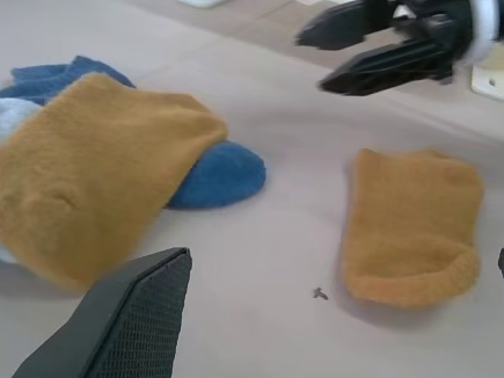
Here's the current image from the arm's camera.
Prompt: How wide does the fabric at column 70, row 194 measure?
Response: It's about 76 millimetres across.

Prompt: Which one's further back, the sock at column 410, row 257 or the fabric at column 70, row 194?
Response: The sock is farther.

